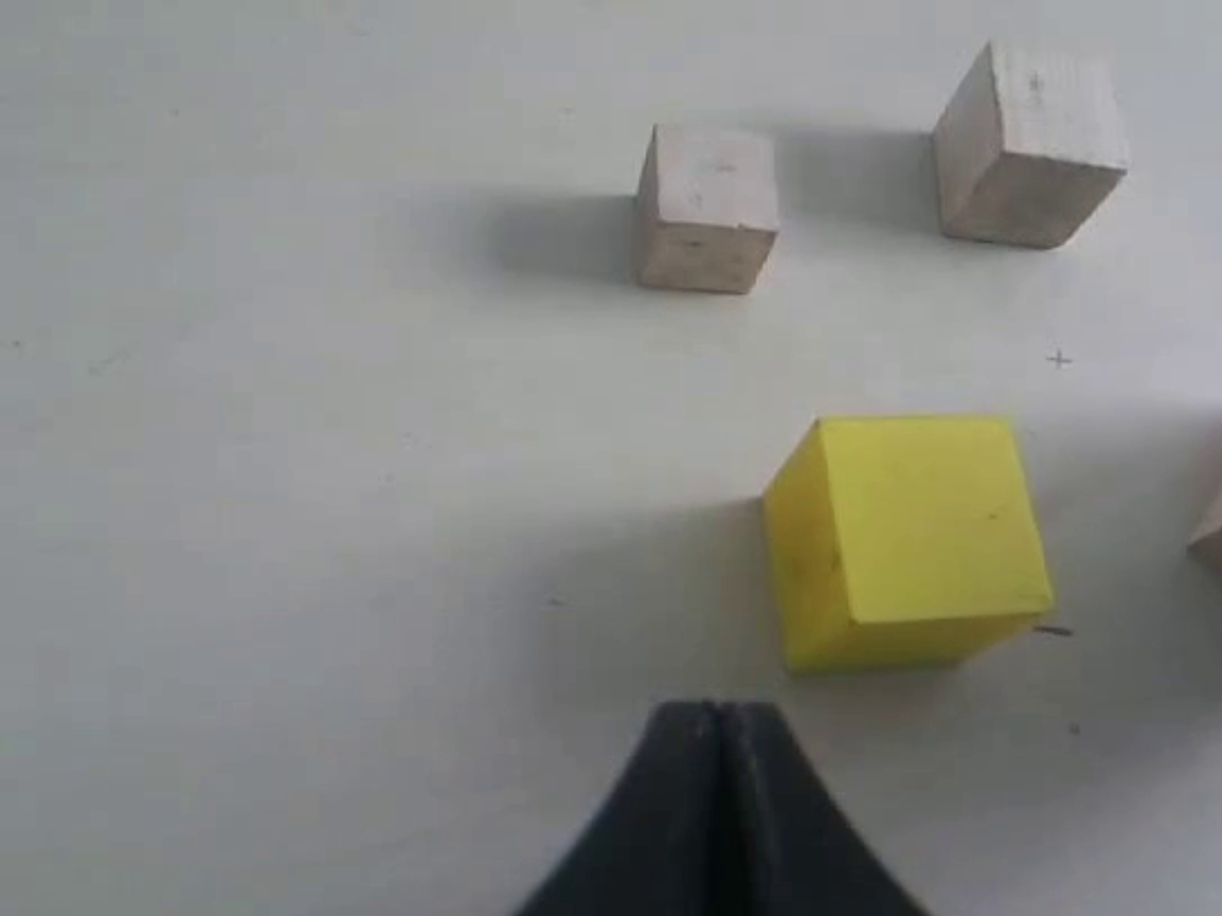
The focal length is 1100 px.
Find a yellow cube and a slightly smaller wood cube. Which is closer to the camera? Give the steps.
Yellow cube: pixel (908, 557), depth: about 29.6 cm
Slightly smaller wood cube: pixel (707, 203), depth: about 35.5 cm
Compare the depths: 29.6 < 35.5
Closer: yellow cube
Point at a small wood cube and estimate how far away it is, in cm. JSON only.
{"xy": [1031, 156], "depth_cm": 37.8}
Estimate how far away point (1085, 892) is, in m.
0.34
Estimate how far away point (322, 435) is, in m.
0.34
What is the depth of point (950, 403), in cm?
39.3
